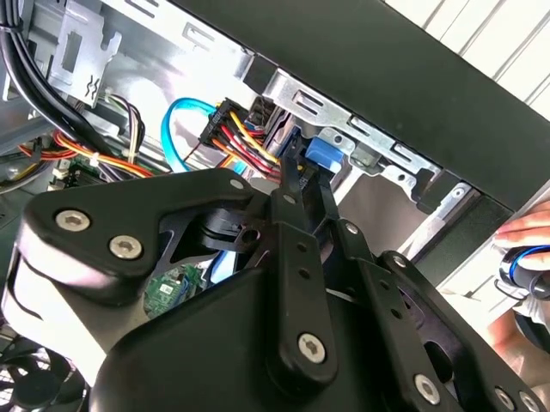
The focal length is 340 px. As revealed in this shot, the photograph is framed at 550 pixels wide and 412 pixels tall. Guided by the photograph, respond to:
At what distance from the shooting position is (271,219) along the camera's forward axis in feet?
0.346

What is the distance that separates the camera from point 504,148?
0.439 feet

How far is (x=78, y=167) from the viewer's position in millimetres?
312

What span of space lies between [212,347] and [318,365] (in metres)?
0.020

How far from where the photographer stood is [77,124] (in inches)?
8.37

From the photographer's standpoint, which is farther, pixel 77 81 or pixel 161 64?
pixel 161 64

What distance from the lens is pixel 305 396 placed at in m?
0.062

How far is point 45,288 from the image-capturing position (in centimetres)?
6.9

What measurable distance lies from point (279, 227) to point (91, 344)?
53mm

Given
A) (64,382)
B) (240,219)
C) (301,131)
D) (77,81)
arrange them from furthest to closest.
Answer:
1. (64,382)
2. (77,81)
3. (301,131)
4. (240,219)

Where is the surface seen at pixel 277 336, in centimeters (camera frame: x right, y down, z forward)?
(0.1, 2.6, 6.6)

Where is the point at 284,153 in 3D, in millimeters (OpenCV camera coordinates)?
(5, -25, 168)

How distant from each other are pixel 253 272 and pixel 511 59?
0.314 m

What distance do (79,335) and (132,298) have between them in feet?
0.038

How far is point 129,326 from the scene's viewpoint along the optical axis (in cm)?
6.8

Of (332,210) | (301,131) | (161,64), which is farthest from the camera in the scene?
(161,64)

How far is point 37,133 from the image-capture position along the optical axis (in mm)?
247

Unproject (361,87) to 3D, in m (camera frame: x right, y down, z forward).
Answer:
(0.032, -0.043, 0.125)

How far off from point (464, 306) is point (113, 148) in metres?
0.425

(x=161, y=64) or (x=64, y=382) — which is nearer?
(x=161, y=64)

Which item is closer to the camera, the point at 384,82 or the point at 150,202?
the point at 150,202

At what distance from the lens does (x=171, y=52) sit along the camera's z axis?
281 millimetres
